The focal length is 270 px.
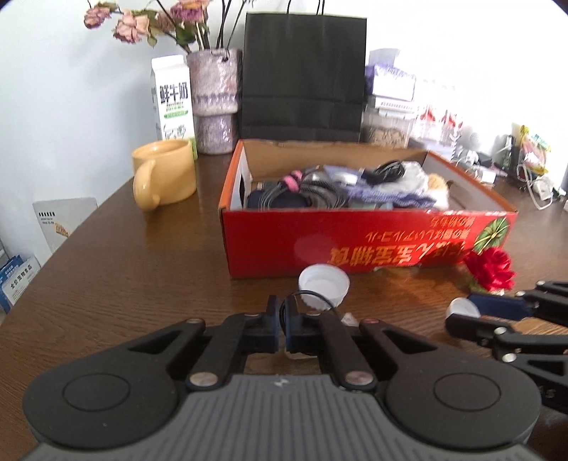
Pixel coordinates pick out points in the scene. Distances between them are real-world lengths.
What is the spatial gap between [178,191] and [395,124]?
460 millimetres

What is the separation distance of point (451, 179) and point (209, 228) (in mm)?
360

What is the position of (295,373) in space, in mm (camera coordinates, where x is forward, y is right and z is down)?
(159, 9, 90)

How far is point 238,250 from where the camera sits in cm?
21.4

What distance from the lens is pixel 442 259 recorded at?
24.3 centimetres

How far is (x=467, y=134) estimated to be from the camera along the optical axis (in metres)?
0.56

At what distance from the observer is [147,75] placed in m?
0.54

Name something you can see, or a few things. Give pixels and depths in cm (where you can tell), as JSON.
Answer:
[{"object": "red cardboard box", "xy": [295, 245], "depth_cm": 21.4}, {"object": "black paper bag", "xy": [304, 78], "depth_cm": 47.4}, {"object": "thin black USB cable", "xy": [302, 296]}, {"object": "yellow mug", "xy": [165, 174], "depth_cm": 33.3}, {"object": "red fabric rose", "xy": [492, 268], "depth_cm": 18.9}, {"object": "milk carton", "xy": [174, 101], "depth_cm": 44.7}]

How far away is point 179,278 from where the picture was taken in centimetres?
23.4

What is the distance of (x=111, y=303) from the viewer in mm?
201

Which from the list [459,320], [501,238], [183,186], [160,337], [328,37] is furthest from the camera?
[328,37]

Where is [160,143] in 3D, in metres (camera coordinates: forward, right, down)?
(0.382, -0.198, -0.153)

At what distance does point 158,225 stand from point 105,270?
0.10 m

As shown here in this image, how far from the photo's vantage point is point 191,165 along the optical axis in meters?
0.37

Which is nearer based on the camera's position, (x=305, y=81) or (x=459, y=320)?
(x=459, y=320)

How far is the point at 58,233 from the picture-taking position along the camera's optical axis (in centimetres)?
82.6

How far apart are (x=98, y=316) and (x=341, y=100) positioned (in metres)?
0.55

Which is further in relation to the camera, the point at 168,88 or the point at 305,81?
the point at 305,81
